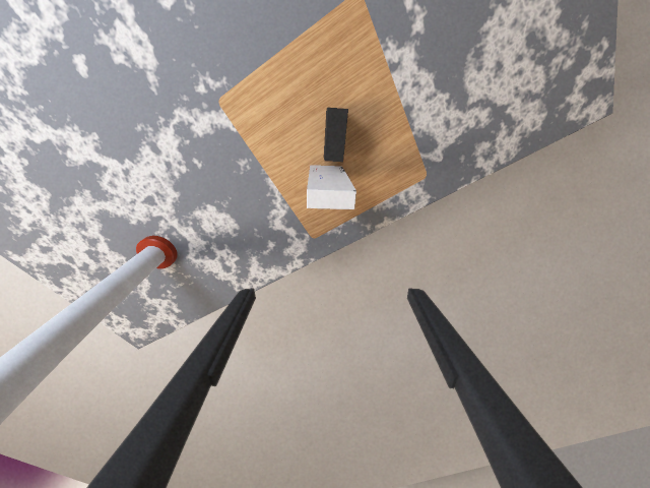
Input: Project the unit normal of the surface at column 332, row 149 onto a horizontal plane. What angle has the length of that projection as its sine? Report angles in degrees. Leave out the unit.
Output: 0
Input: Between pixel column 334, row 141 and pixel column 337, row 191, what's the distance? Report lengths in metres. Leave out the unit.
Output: 0.159
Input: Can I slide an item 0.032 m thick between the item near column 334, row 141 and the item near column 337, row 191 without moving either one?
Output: no
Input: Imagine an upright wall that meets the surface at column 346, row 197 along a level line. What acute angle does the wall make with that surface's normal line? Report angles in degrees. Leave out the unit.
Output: 0
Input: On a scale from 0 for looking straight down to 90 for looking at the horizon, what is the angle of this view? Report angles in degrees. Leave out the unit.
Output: 28
